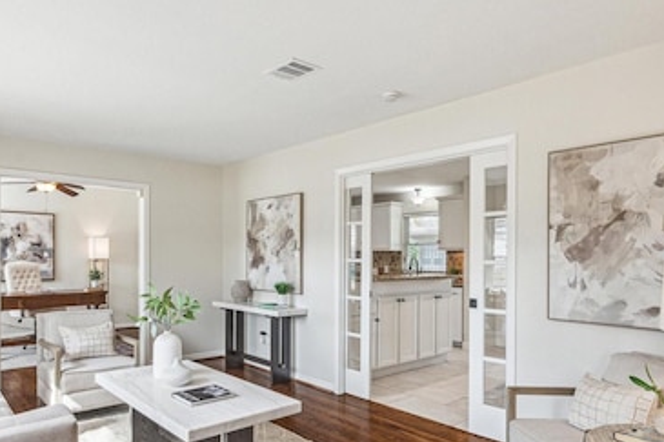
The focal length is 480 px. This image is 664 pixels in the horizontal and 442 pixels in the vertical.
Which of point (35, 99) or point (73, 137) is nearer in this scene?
point (35, 99)

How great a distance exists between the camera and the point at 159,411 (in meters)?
2.30

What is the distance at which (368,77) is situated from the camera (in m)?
3.24

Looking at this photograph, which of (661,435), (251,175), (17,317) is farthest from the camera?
(17,317)

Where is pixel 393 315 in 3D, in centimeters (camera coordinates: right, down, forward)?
(63, 104, 519)

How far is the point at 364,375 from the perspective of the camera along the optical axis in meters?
4.35

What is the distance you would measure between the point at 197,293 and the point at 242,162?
5.57 ft

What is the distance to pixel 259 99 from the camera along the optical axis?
11.7 feet

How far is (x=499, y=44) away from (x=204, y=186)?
3.96 m

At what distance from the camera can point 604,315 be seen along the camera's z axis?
2.95 meters

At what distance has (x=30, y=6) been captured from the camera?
217 cm

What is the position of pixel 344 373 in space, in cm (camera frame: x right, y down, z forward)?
(10, 146, 448)

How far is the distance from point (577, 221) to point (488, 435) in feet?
5.22

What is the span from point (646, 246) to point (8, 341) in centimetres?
682

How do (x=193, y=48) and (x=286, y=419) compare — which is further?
(x=286, y=419)

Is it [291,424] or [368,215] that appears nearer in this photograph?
[291,424]

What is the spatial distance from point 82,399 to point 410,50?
3265 millimetres

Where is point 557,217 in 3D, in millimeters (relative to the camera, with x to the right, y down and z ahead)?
(1359, 1, 3186)

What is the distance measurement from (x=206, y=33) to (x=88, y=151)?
9.86ft

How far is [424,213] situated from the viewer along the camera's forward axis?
805cm

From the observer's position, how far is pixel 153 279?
5279 mm

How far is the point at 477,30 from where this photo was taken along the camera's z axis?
105 inches

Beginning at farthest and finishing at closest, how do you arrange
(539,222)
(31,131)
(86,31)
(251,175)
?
(251,175), (31,131), (539,222), (86,31)
